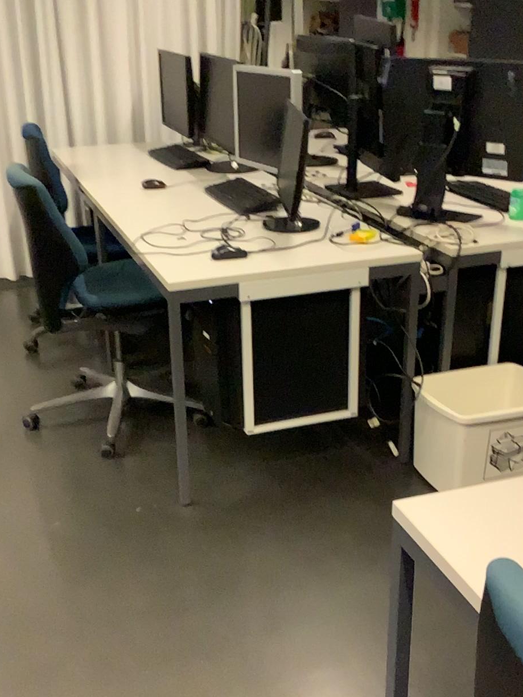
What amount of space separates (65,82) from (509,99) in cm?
232

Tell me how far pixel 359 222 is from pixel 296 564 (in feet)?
3.90

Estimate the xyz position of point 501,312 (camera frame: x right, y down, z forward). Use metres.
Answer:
(0.79, -0.12, 3.02)

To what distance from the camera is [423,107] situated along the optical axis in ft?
10.3

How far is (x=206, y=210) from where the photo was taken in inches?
127

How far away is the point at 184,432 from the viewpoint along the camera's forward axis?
318cm

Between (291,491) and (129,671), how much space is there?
91cm

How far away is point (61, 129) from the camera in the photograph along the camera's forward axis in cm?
485

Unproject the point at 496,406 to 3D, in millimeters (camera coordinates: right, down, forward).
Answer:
(705, 174, 2732)

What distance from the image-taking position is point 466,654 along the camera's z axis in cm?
210

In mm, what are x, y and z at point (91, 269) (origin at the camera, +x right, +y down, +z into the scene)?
(-585, -269, 3133)

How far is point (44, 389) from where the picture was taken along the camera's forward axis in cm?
364

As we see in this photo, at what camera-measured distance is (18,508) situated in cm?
281

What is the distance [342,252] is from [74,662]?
138 centimetres

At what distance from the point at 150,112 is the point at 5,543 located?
293 centimetres

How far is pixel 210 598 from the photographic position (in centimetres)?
238

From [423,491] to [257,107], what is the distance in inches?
64.0

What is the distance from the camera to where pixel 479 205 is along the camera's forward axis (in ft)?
10.4
